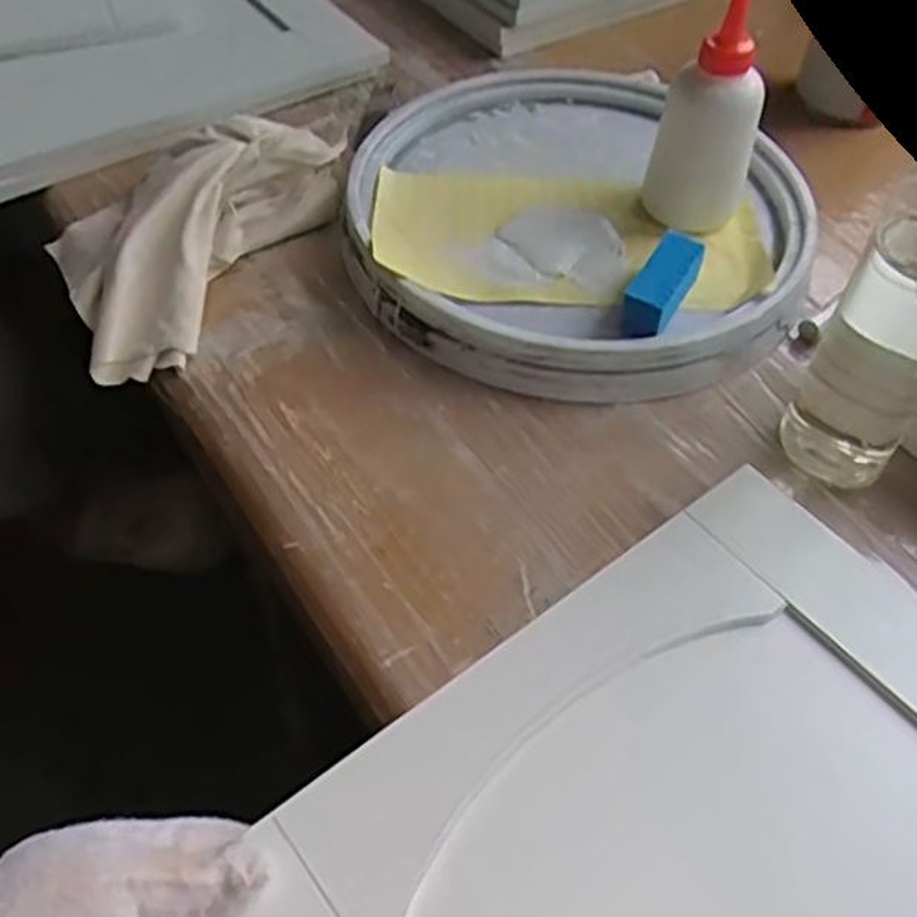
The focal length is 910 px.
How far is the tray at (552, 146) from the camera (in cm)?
57.9
